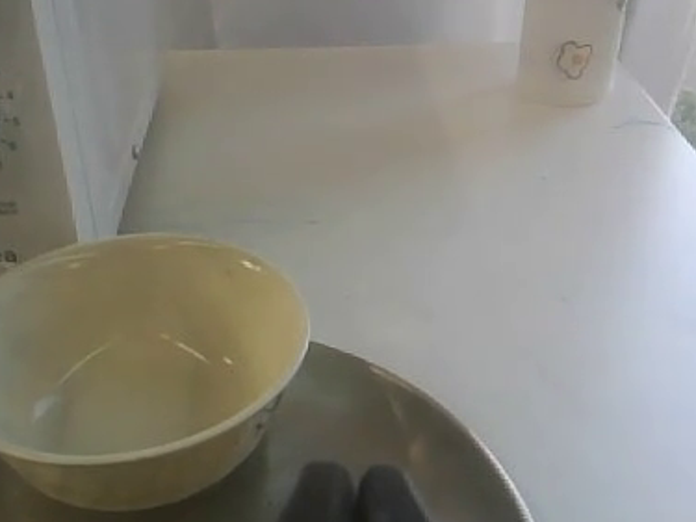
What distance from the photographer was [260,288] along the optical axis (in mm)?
348

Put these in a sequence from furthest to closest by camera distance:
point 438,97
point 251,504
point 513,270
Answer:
point 438,97 > point 513,270 > point 251,504

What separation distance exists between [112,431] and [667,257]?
276mm

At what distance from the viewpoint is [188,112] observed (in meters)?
0.611

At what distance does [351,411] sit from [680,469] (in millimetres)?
122

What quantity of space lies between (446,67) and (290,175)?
0.191 metres

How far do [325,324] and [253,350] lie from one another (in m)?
0.063

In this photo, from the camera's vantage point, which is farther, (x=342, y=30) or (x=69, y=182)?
(x=342, y=30)

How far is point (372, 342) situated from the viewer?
0.398m

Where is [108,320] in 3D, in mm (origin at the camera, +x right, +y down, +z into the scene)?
(-96, 24, 366)

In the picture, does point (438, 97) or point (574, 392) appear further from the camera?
point (438, 97)

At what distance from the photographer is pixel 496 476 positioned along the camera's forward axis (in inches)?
12.15

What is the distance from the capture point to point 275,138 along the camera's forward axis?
0.574 m

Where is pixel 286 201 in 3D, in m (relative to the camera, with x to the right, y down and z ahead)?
(-0.034, -0.033, 0.506)

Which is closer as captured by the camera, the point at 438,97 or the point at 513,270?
the point at 513,270

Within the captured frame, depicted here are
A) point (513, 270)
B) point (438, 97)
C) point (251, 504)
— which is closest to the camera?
point (251, 504)

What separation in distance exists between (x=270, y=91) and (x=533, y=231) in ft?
0.799

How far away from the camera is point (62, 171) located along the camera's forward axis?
0.361 meters

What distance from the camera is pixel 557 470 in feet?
1.089

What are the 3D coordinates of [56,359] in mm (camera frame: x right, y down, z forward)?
(-113, 38, 354)

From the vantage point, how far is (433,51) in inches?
27.22

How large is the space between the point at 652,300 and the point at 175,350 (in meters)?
0.216

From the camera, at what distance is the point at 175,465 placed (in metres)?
0.285
